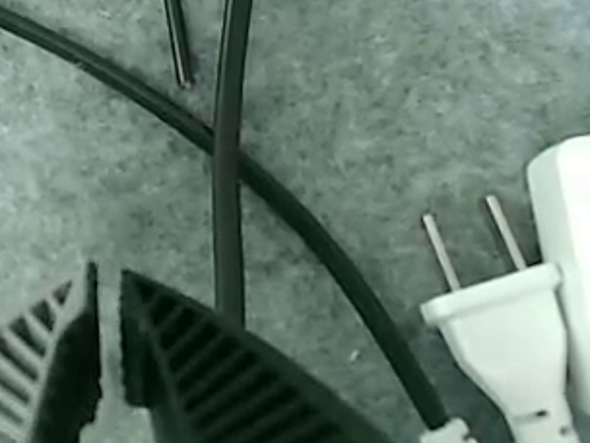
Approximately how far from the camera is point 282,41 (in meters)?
0.16

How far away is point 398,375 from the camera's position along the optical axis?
0.519 ft

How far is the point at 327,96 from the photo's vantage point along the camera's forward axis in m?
0.16

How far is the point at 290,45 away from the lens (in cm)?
16.2

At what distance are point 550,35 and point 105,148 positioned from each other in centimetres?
8.3

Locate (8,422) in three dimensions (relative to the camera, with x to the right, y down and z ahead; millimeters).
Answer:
(-30, 21, 91)

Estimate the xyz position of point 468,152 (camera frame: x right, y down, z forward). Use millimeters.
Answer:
(31, -13, 164)

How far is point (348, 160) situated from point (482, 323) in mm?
36

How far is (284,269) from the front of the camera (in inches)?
6.30

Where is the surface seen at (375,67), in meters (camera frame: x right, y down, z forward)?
(0.015, -0.028, 0.163)

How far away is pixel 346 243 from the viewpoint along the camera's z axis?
161mm

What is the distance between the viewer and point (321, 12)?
163 mm

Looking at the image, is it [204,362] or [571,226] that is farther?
[571,226]

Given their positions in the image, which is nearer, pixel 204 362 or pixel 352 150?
pixel 204 362

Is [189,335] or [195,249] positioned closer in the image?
[189,335]

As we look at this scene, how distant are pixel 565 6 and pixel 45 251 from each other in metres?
0.10

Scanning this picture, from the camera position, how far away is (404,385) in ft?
0.52

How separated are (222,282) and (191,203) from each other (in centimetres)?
1.5

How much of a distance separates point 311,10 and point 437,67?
2.5 centimetres

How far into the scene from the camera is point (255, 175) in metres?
0.16
